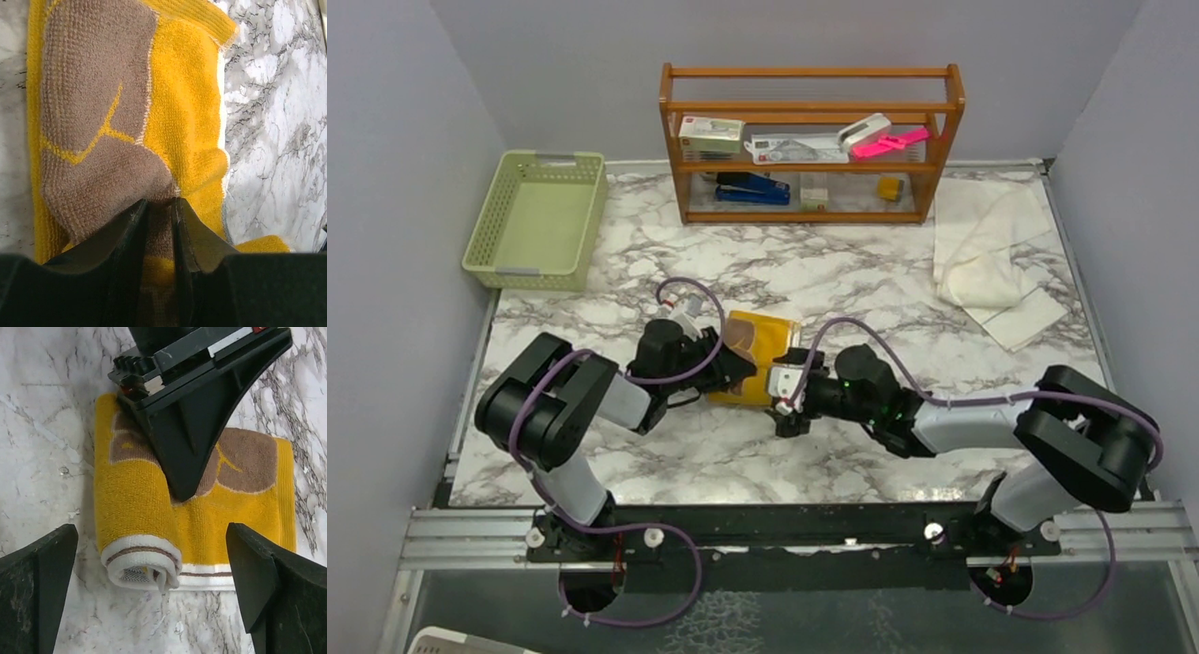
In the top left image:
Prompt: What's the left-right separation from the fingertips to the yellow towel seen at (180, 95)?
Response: Right by 1.2 centimetres.

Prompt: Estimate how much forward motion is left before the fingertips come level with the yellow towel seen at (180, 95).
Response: 4.3 centimetres.

